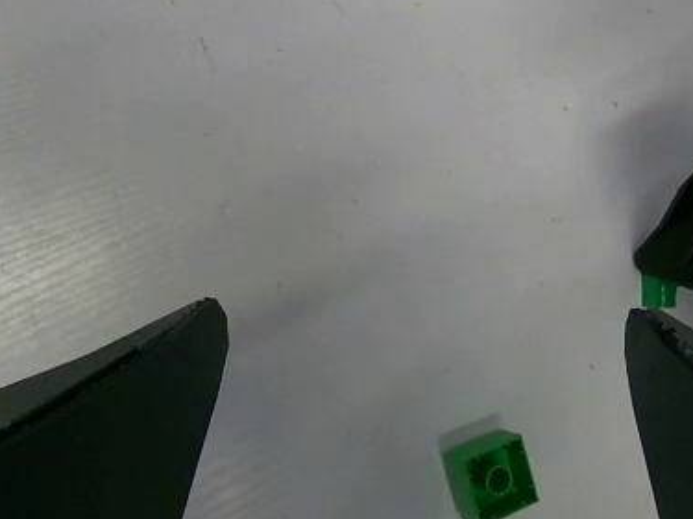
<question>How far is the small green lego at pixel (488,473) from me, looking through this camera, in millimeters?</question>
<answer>That's 315 millimeters.</answer>
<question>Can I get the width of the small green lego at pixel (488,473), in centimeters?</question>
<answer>roughly 3.7 centimeters</answer>
